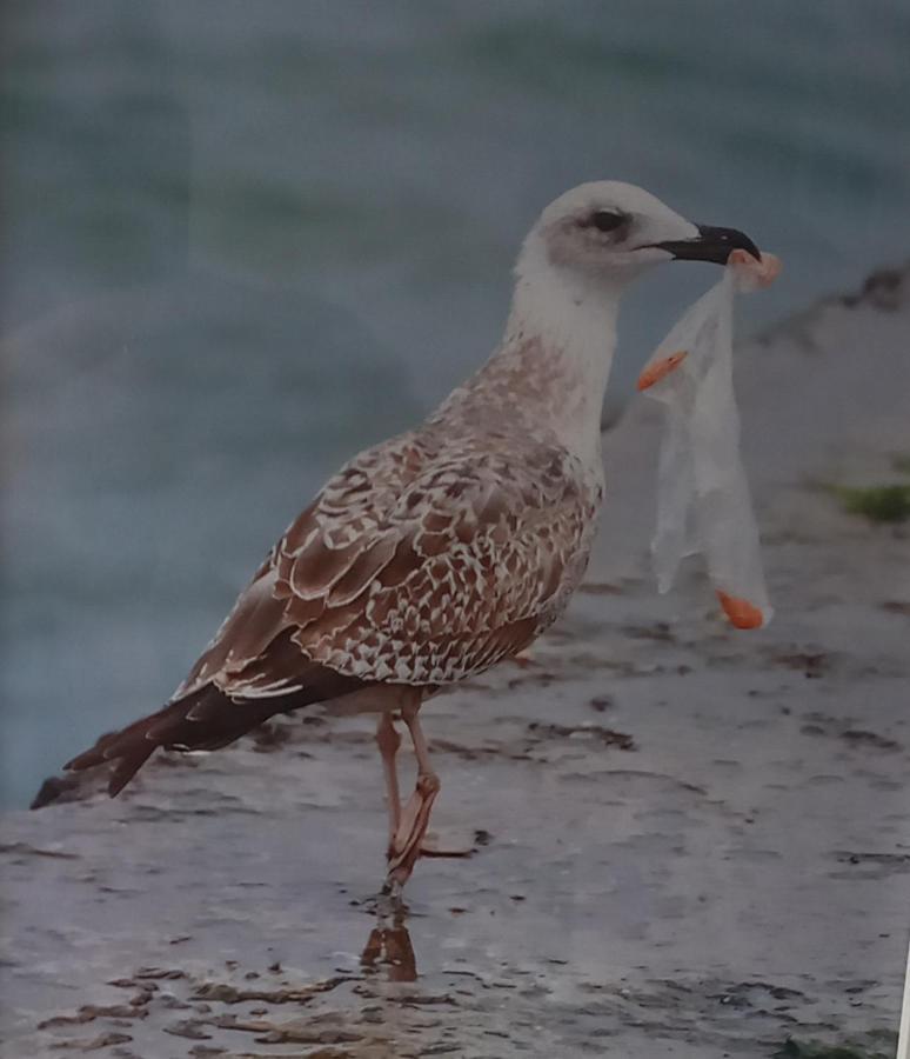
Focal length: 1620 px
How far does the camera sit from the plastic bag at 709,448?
927 mm or so.
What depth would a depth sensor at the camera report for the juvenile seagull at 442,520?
Around 887 mm.
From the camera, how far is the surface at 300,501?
Close to 889 mm.
